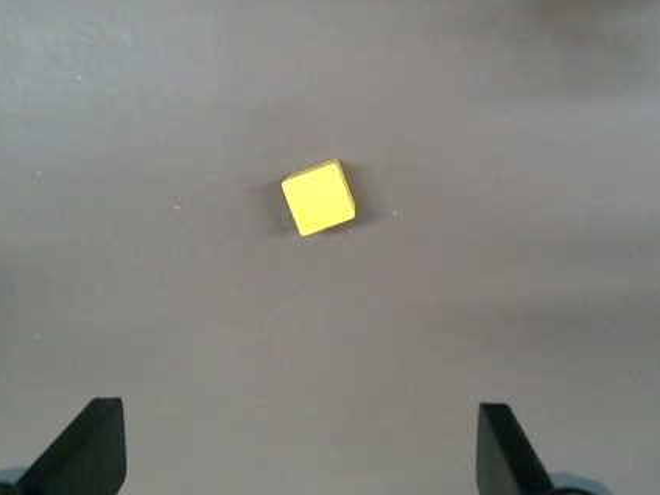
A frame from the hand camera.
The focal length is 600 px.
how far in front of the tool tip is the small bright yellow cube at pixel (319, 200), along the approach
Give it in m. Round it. 0.34 m
